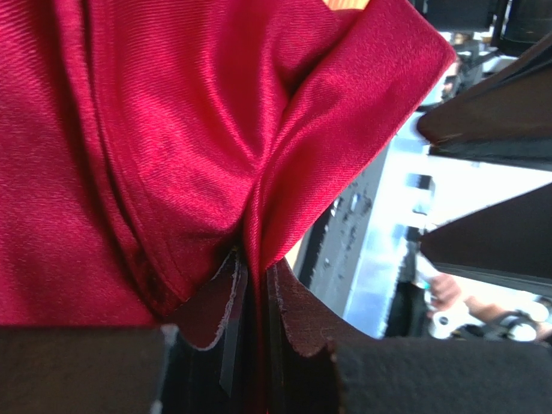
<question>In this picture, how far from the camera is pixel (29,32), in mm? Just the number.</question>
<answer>66</answer>
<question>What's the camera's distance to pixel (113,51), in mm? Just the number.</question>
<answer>83</answer>
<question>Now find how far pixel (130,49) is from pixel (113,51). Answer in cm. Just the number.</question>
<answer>0.5</answer>
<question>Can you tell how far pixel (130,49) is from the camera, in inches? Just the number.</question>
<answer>3.4</answer>
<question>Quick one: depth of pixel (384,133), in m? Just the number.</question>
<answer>0.132</answer>
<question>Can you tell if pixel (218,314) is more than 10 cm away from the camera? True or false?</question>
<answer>false</answer>
